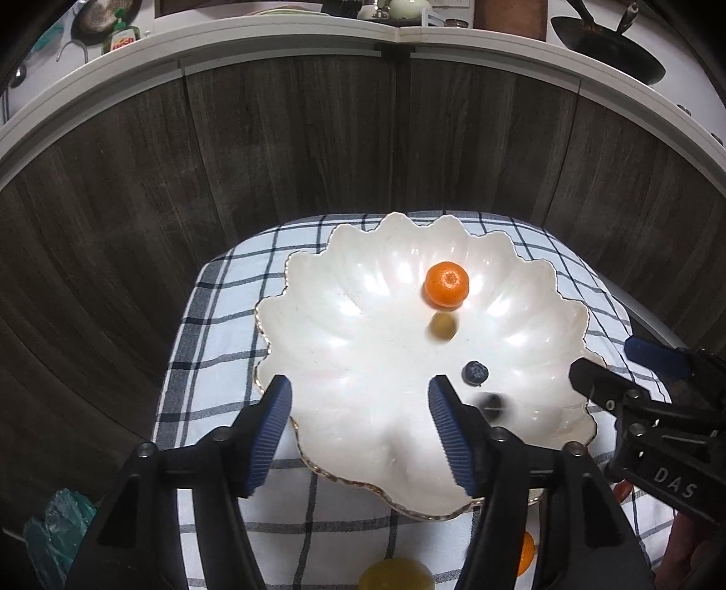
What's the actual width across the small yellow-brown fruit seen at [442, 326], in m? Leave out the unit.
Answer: 0.029
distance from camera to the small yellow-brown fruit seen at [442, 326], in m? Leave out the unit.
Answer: 0.266
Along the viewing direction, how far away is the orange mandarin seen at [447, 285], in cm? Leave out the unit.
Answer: 26.2
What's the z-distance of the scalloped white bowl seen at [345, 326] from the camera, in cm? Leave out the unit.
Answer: 26.4
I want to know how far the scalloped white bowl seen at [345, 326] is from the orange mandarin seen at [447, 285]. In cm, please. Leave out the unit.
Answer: 10.7
